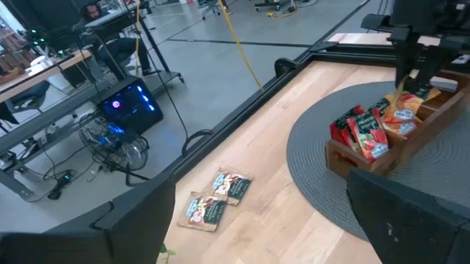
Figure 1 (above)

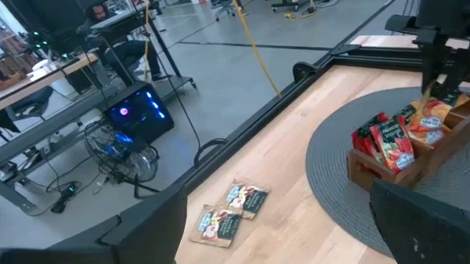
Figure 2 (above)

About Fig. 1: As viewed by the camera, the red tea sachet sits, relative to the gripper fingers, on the right.
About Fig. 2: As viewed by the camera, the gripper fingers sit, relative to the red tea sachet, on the left.
